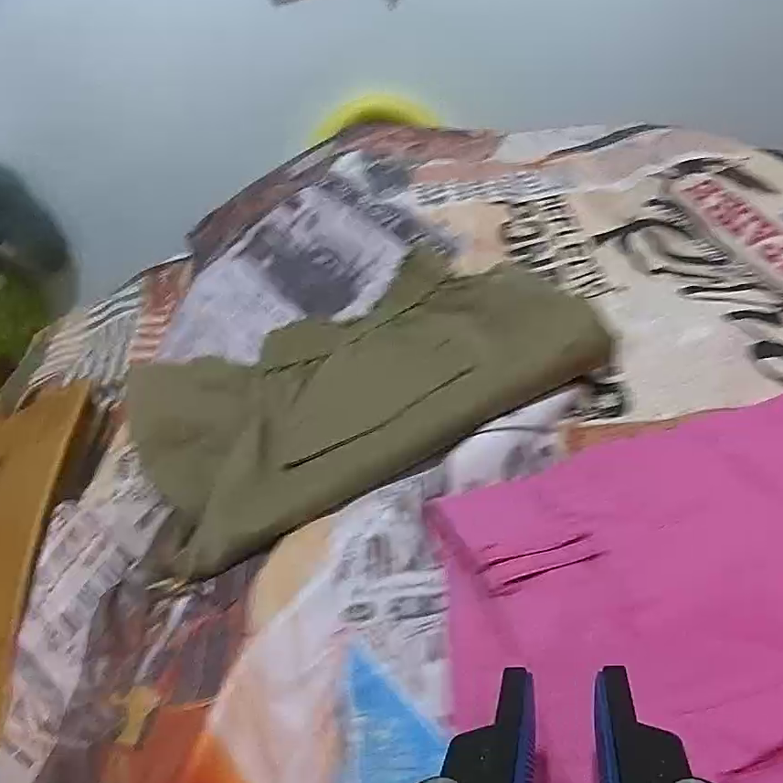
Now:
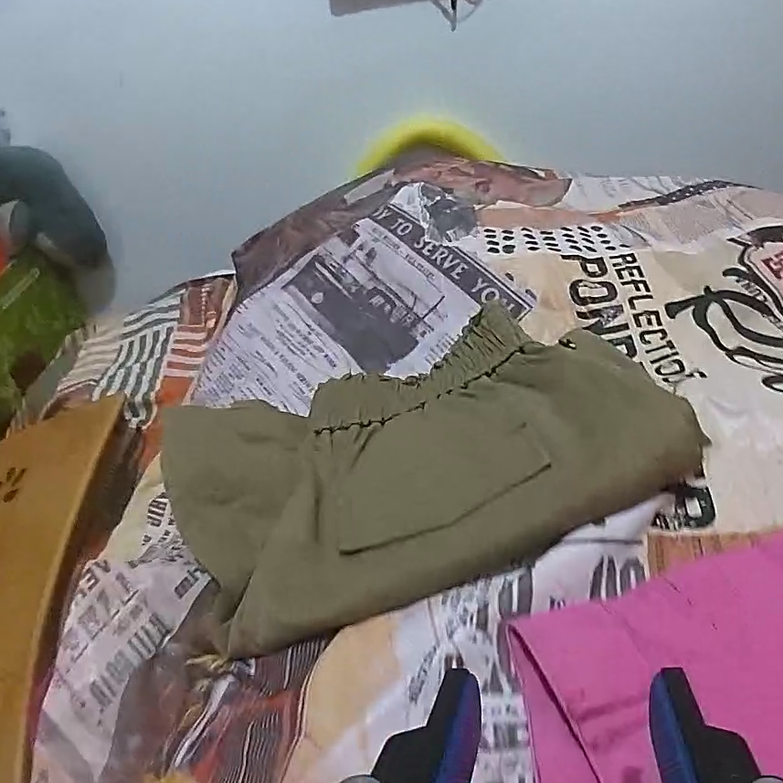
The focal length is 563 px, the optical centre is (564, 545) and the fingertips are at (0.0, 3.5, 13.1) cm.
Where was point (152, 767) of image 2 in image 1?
[117, 687]
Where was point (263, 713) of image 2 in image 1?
[218, 623]
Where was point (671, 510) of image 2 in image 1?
[586, 403]
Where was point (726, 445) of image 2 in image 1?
[641, 343]
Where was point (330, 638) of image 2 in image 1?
[275, 545]
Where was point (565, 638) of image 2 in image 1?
[480, 516]
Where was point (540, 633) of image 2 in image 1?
[458, 514]
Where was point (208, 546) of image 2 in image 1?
[169, 483]
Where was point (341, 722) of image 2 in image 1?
[276, 610]
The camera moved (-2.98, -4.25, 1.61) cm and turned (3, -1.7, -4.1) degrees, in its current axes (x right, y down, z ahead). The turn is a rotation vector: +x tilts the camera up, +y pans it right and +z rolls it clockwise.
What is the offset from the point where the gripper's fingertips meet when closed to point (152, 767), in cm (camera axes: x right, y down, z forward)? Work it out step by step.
Same point in image 1: (117, 687)
Lens distortion: too large to triangulate
Estimated depth ≈ 21.5 cm
Right of the camera ≈ -21.3 cm
Down from the camera ≈ 11.5 cm
From the fingertips = (right, down, depth) - fingertips = (-21.3, 11.5, 21.5) - (0.0, 3.5, 13.1) = (-21.3, 8.0, 8.4) cm
Would the fingertips close on that exact spot? no
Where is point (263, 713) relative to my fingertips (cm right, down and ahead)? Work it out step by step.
Same point in image 1: (218, 623)
Lens distortion: too large to triangulate
Estimated depth ≈ 24.7 cm
Right of the camera ≈ -15.3 cm
Down from the camera ≈ 8.5 cm
From the fingertips = (right, down, depth) - fingertips = (-15.3, 8.5, 24.7) - (0.0, 3.5, 13.1) = (-15.3, 5.0, 11.6) cm
Would the fingertips close on that exact spot? no
